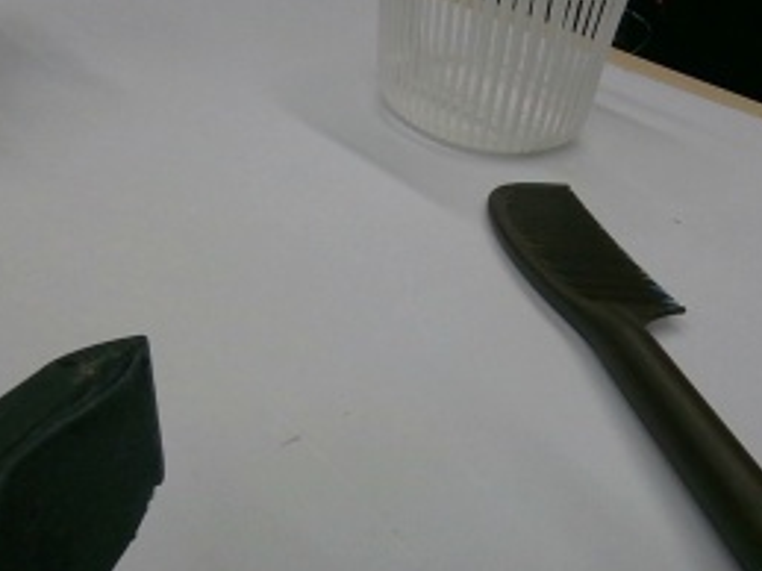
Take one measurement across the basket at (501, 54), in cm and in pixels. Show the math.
Actual span ≈ 12.2 cm
Edges: (378, 61), (604, 61)
Span in pixels = 604 - 378 = 226 px
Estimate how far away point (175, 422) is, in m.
0.193
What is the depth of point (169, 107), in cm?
35.5
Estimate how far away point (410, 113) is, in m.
0.350
